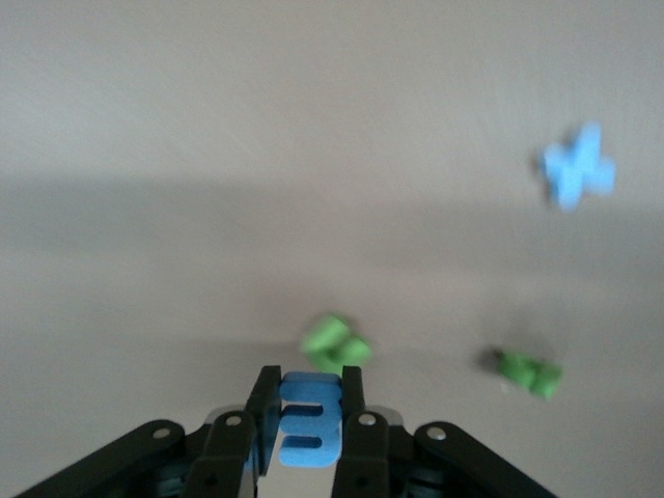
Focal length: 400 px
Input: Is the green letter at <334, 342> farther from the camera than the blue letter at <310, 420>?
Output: Yep
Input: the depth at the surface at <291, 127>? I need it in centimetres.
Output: It's 16.5 centimeters away.
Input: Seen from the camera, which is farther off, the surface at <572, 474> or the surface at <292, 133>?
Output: Probably the surface at <572, 474>.
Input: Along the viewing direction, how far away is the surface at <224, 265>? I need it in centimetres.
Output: Roughly 17.5 centimeters from the viewpoint.
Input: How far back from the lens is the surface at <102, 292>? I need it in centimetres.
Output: About 17.7 centimeters.
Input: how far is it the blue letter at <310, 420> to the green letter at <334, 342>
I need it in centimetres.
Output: ~3.7 centimeters
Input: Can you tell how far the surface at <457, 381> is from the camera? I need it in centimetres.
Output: Depth: 18.6 centimeters.
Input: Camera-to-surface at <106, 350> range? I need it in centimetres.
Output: 18.2 centimeters or so.
